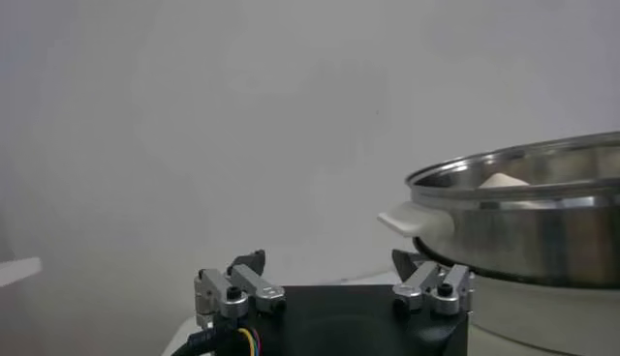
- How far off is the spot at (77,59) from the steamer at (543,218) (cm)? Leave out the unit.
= 74.3
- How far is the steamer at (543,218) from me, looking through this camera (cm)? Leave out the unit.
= 22.2
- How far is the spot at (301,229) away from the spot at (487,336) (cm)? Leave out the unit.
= 41.2
